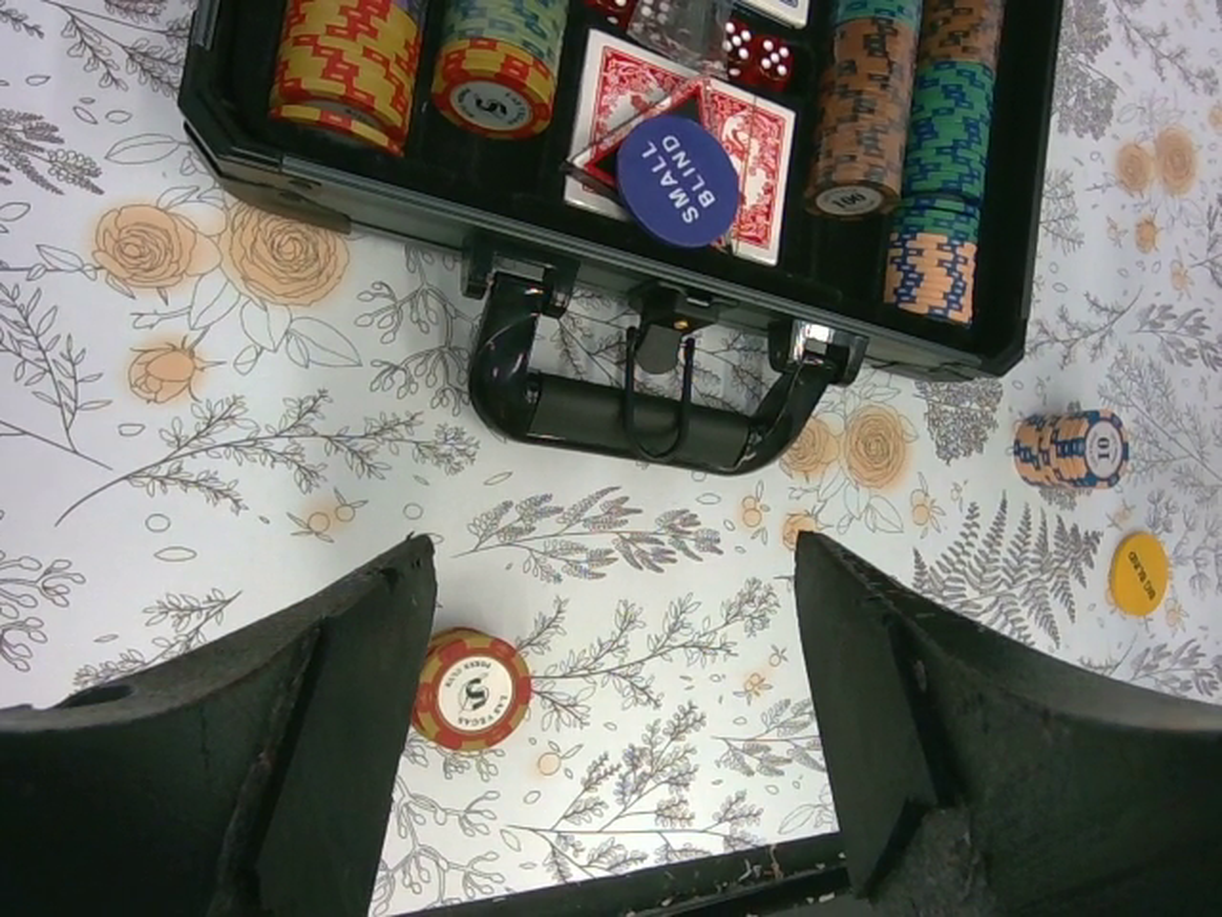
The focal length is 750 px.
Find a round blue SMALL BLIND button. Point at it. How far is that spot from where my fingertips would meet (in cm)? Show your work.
Where the fingertips would meet: pixel (612, 560), depth ~ 14.9 cm
Round blue SMALL BLIND button: pixel (676, 176), depth ~ 26.1 cm
Forward = object depth - fingertip depth = 26.1 - 14.9 = 11.2 cm
Right of the fingertips ~ 2.1 cm
Down from the fingertips ~ -11.9 cm
Distance = sqrt(forward**2 + right**2 + down**2) = sqrt(11.2**2 + 2.1**2 + (-11.9)**2) = 16.5 cm
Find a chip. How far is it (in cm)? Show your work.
Position in the image: (472, 696)
Edges: (460, 750), (488, 636)
Apparent size = sqrt((488 - 460)**2 + (750 - 636)**2) = 117 px
True size ~ 3.9 cm
Distance = focal length * true size / apparent size = 750 * 3.9 / 117 = 25.0 cm
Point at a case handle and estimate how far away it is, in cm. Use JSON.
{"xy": [541, 409], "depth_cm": 26.4}
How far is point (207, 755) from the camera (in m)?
0.068
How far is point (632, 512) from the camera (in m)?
0.302
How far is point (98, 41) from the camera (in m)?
0.228
